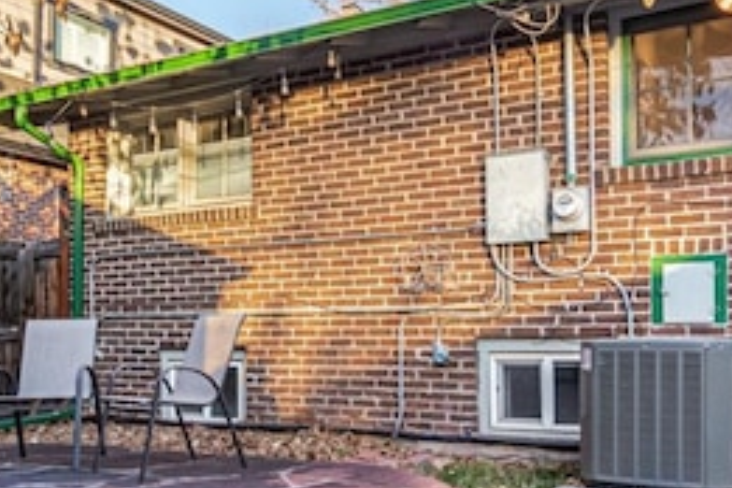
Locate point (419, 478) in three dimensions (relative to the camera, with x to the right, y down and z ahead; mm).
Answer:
(272, 1219, 4370)

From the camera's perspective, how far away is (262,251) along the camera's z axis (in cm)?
646

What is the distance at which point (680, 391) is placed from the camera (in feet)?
12.7

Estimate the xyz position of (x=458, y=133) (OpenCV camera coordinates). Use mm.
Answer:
(597, -707, 5729)

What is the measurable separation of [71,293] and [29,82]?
702cm

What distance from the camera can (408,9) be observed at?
540 cm

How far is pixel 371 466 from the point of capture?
4769 mm

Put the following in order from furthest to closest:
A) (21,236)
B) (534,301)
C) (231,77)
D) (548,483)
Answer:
(21,236) → (231,77) → (534,301) → (548,483)

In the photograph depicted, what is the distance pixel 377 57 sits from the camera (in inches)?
241

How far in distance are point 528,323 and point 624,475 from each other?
150cm

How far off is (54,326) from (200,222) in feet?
6.31

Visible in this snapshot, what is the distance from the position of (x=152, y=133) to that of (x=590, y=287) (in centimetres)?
395

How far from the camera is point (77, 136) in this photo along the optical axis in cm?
762

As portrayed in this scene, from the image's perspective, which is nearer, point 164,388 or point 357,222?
point 164,388

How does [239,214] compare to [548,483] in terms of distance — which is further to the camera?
[239,214]

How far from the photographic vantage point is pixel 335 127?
20.5 feet

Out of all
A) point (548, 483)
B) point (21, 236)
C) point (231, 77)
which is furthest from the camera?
point (21, 236)

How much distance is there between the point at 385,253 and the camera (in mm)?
5916

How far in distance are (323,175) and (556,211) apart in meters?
1.77

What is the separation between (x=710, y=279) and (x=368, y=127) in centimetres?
249

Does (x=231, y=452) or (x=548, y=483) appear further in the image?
(x=231, y=452)

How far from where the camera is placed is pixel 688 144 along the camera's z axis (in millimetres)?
5092

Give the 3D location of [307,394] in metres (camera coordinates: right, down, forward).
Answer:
(-0.43, 1.10, 6.16)
